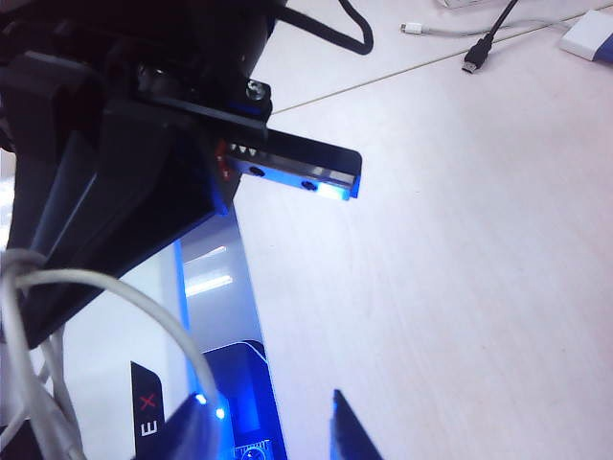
measured depth of the spot at x=444, y=149 (m)	0.462
distance camera to the spot at x=161, y=354 (m)	0.400
the spot at x=67, y=51 camera distance (m)	0.144
proximity winner the spot at x=462, y=422 vs the spot at x=196, y=147	spot at x=196, y=147
Euclidean the spot at x=196, y=147–the spot at x=462, y=422 (m)	0.309
the spot at x=133, y=201 depth value (m)	0.140
